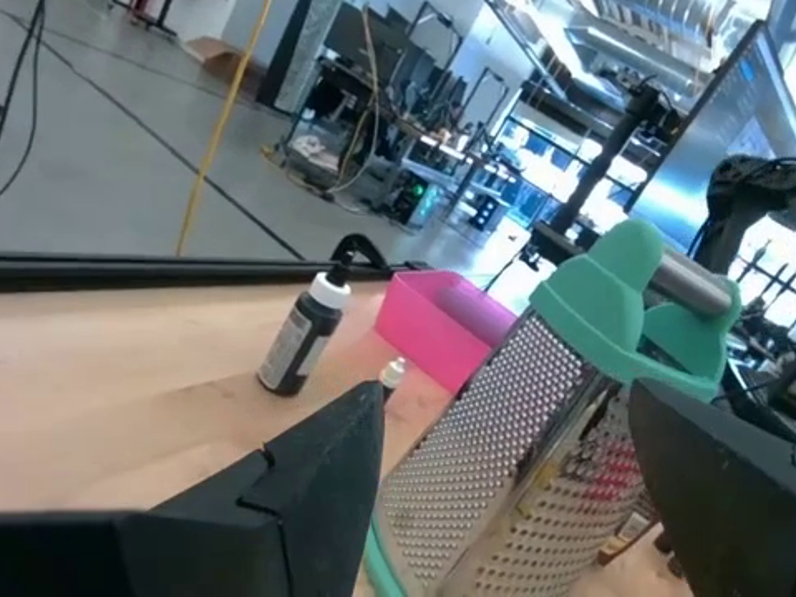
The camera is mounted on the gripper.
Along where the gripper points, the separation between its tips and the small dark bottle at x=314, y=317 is 0.26 m.
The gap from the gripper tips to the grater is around 0.18 m.
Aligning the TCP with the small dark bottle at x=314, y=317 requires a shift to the left.
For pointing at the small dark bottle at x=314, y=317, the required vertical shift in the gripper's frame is down.
